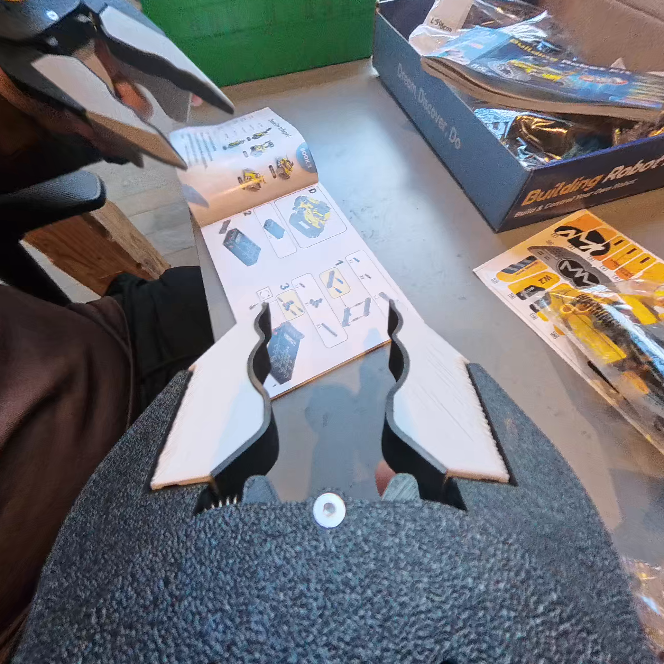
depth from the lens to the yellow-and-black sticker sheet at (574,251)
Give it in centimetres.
approximately 22.9 centimeters
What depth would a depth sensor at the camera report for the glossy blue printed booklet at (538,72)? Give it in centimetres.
approximately 24.6 centimeters
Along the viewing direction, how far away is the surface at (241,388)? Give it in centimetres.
approximately 8.3 centimeters
